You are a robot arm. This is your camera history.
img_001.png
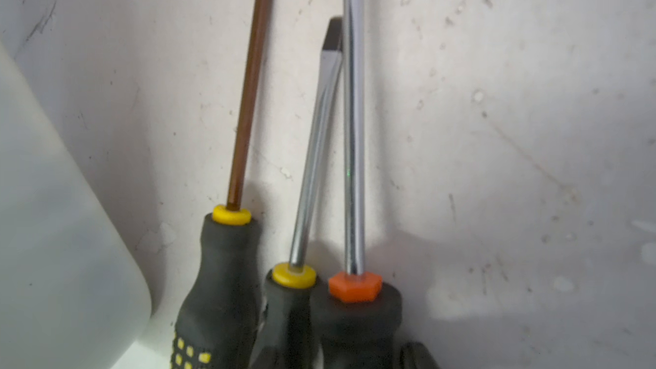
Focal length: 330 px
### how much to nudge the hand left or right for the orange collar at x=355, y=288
It's 0.3 centimeters right.

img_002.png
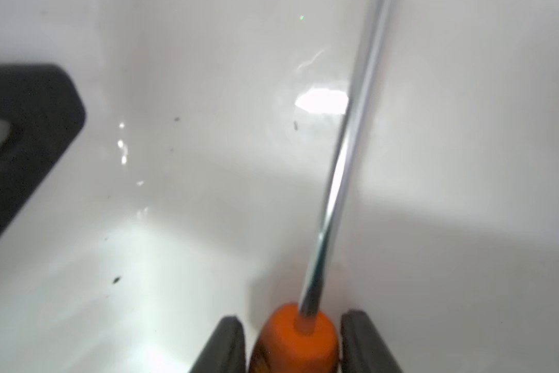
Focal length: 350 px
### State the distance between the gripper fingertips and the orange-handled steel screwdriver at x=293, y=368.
0.7 centimeters, roughly.

